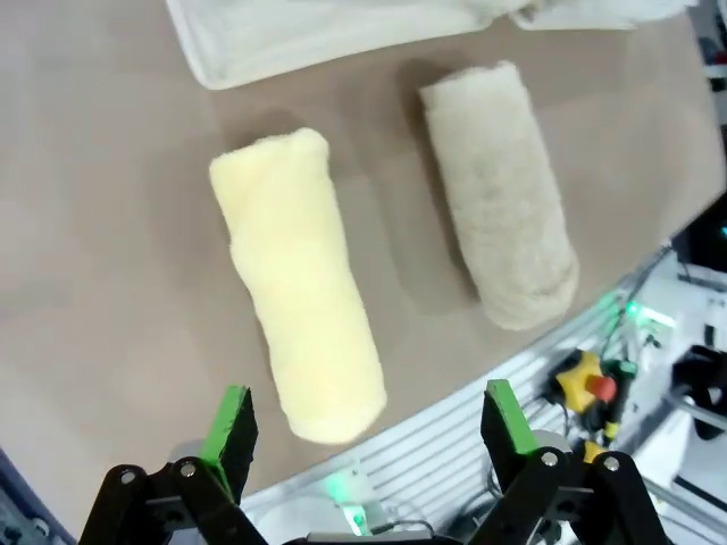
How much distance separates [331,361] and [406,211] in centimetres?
14.7

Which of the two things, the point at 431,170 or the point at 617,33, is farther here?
the point at 617,33

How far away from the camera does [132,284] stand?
0.886 ft

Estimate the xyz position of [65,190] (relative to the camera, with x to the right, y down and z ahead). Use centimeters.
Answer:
(-21.5, -6.4, 23.9)

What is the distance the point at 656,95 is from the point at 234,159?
23.60 inches

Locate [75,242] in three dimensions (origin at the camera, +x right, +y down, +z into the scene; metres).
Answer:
(-0.209, -0.027, 0.249)

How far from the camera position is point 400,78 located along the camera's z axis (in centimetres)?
31.9

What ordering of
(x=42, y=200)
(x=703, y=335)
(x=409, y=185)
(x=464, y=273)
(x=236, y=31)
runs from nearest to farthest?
(x=236, y=31) < (x=42, y=200) < (x=409, y=185) < (x=464, y=273) < (x=703, y=335)

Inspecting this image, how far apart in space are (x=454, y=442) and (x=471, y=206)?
1.378 feet

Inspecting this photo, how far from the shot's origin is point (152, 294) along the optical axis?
0.277 m

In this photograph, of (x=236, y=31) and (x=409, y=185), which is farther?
(x=409, y=185)

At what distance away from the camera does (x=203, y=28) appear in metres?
0.209

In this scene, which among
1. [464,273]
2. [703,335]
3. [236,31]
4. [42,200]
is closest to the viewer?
[236,31]

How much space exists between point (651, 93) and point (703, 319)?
42.5 cm

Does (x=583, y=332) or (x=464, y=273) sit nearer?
(x=464, y=273)

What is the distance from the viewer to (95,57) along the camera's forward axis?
229 mm

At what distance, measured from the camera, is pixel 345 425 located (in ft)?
0.898

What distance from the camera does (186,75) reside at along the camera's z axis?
0.851ft

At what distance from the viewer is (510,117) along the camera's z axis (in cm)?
27.3

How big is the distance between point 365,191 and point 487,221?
99 mm

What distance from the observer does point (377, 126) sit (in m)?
0.319

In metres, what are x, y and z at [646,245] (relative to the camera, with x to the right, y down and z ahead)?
(0.399, -0.046, 0.481)

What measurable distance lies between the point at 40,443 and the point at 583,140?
62.4cm
